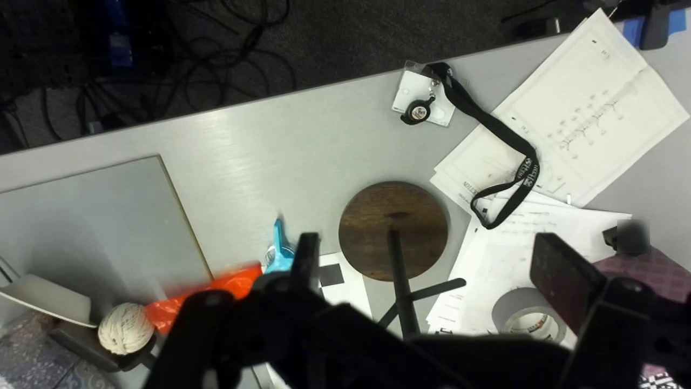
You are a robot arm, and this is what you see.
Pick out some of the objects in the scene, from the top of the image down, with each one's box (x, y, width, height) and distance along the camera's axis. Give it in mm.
1. blue plastic tool: [622, 9, 65, 39], 510 mm
2. white paper sheet: [435, 10, 254, 199], 544 mm
3. black lanyard: [425, 62, 115, 167], 571 mm
4. white paper sheet: [426, 189, 147, 143], 687 mm
5. white paper sheet: [428, 202, 203, 132], 644 mm
6. blue plastic tool: [265, 218, 29, 55], 632 mm
7. gray tape roll: [492, 287, 75, 57], 622 mm
8. white string ball: [98, 303, 56, 53], 617 mm

